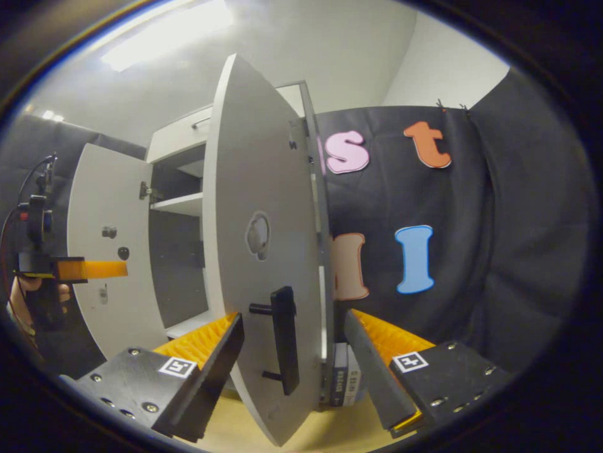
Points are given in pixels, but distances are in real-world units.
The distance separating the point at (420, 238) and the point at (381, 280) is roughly 0.24 metres.
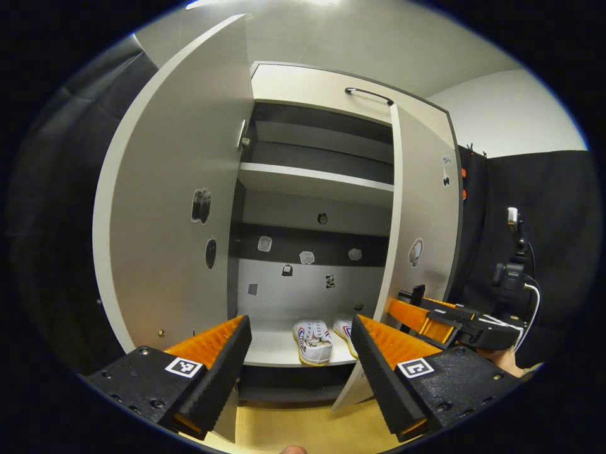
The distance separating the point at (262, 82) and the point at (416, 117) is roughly 0.35 metres.
